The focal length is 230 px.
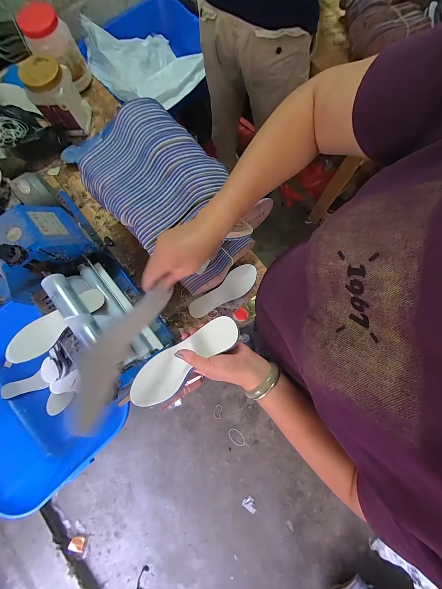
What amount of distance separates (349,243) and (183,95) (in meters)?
1.285

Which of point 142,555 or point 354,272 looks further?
point 142,555

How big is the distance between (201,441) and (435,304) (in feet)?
4.563

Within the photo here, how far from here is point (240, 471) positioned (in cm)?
121.5

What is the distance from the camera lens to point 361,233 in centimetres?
18.7

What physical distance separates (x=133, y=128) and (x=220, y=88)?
2.290ft

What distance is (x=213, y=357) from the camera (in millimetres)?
366

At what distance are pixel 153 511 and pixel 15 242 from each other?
4.821 ft

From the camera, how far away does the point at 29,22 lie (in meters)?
0.732

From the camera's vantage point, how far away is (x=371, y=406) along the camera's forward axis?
0.165 m

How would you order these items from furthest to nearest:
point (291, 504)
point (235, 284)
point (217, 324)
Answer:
1. point (291, 504)
2. point (235, 284)
3. point (217, 324)

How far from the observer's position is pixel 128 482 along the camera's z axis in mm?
1235

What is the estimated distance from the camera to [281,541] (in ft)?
3.782

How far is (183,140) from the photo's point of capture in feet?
1.560

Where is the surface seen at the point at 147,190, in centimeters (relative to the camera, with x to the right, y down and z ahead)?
(-15.7, -22.1, 48.1)

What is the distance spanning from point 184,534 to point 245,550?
320 mm

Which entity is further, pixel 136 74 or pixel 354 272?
pixel 136 74

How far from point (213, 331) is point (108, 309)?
0.341 metres

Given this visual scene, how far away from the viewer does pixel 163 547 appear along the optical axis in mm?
1162

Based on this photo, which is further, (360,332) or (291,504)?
(291,504)

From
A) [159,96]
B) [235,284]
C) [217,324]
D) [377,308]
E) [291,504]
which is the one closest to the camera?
[377,308]

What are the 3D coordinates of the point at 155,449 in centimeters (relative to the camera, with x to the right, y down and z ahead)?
(-36.0, 86.0, 125.5)

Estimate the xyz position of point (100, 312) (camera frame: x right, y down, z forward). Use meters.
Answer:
(-0.299, 0.044, 0.564)
